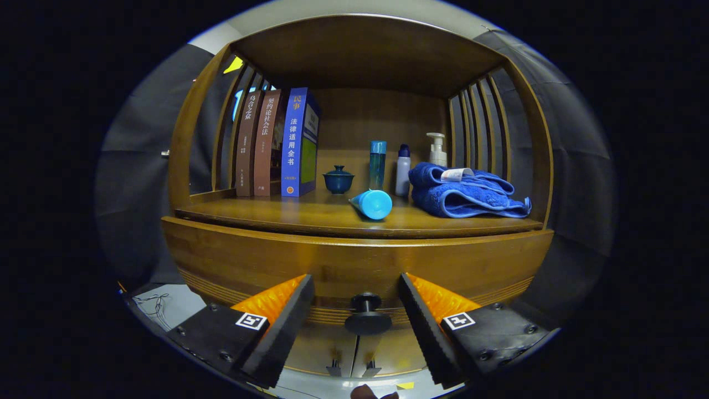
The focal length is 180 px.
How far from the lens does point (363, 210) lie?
186mm

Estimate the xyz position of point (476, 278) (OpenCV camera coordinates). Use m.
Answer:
(0.119, 0.083, 0.141)

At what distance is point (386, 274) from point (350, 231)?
52 mm

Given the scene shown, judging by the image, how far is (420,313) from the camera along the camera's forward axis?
83mm

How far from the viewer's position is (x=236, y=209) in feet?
0.643

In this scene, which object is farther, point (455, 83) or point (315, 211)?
point (455, 83)

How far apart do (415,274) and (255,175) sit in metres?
0.339

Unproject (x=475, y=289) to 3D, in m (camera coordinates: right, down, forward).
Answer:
(0.124, 0.101, 0.144)

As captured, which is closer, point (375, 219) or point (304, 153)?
point (375, 219)

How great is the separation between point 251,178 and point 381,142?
0.939 feet

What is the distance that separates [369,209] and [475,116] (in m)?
0.392

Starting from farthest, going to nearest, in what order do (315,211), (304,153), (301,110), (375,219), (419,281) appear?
(304,153), (301,110), (315,211), (375,219), (419,281)

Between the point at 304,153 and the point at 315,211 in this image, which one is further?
the point at 304,153

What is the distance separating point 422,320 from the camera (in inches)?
3.04

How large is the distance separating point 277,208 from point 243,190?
159mm

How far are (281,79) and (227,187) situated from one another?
36.2 centimetres

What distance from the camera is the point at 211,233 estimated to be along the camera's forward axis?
130mm

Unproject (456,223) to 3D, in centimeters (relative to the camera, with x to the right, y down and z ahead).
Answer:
(10.8, 2.1, 18.0)

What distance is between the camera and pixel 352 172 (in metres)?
0.477

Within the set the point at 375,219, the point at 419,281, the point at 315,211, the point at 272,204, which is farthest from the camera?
the point at 272,204

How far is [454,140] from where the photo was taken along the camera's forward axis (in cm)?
44.2

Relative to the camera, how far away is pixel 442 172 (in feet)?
0.741

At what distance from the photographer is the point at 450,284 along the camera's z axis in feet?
0.461
